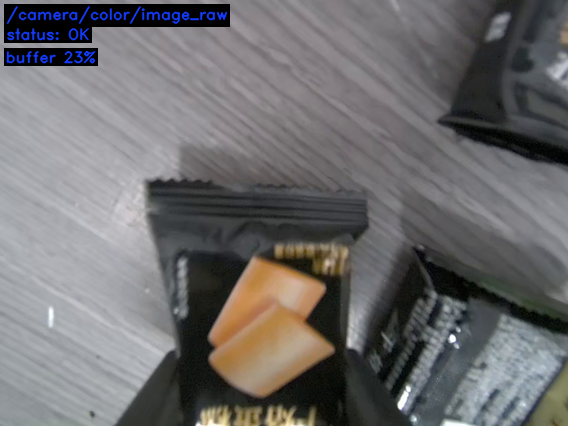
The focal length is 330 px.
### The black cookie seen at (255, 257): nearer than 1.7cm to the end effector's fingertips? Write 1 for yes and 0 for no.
0

